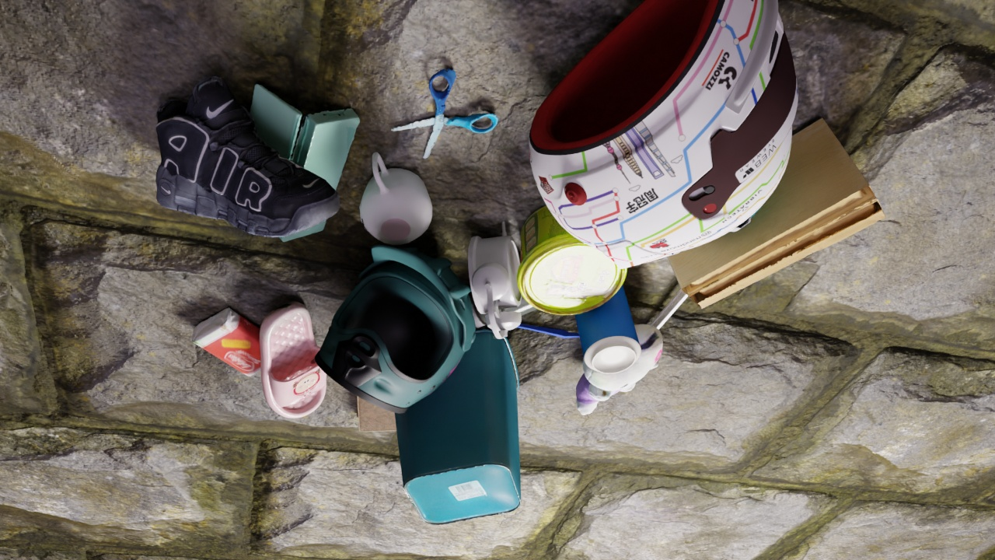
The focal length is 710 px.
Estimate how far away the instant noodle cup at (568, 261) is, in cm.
96.1
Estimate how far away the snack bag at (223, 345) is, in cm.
108.1
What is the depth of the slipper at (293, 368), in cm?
108.2
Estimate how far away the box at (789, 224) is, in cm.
91.8
